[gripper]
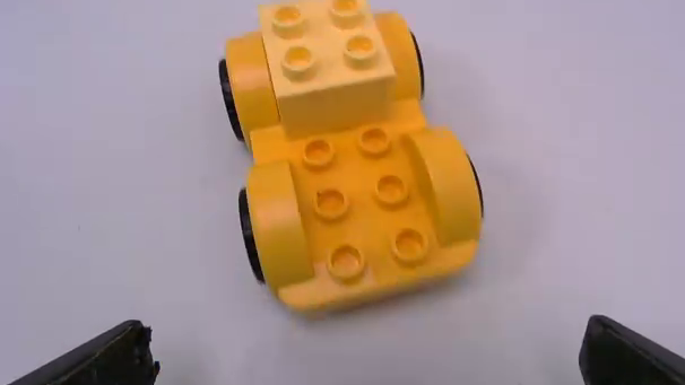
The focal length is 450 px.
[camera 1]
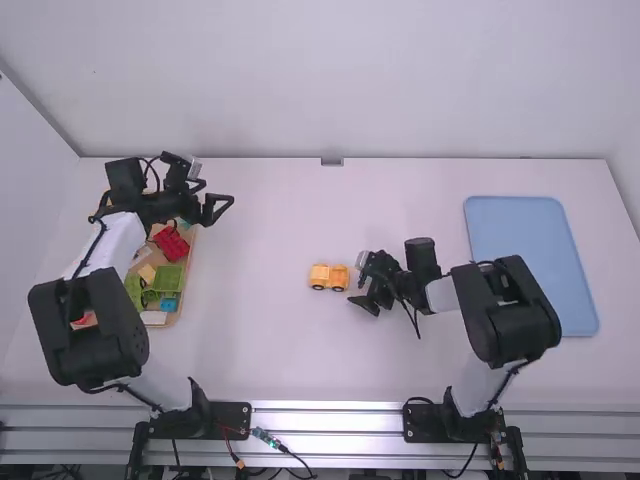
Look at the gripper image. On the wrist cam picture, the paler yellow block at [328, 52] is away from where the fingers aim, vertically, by 5.2cm up.
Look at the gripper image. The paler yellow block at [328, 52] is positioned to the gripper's left.
